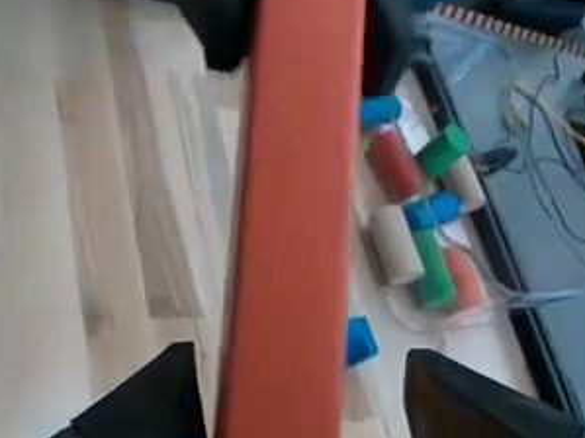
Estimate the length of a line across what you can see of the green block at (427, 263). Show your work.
Physical span ≈ 6.5 cm
Edge pixels: (418, 234), (441, 308)
Span in the image = √((441 - 418)² + (308 - 234)²) = 77 px
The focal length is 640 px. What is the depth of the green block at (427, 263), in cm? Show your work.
Depth = focal length · physical span / span in the image = 640 · 6.5 / 77 = 54.0 cm
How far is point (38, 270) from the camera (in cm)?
38.8
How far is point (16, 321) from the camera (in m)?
0.369
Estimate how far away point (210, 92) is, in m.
0.531
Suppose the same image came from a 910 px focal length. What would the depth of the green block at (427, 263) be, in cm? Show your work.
Depth = focal length · physical span / span in the image = 910 · 6.5 / 77 = 76.8 cm
